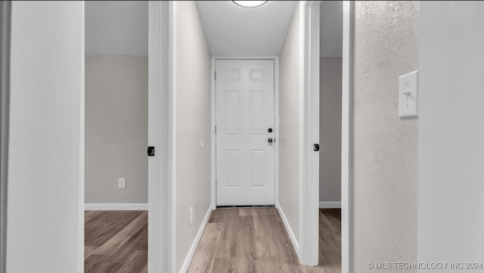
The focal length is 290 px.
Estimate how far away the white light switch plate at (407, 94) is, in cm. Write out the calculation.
Edge pixels: (407, 73), (407, 117)
True span ≈ 11.8 cm
Span in the image = 117 - 73 = 44 px
Distance = focal length * true span / span in the image = 290 * 11.8 / 44 = 77.8 cm
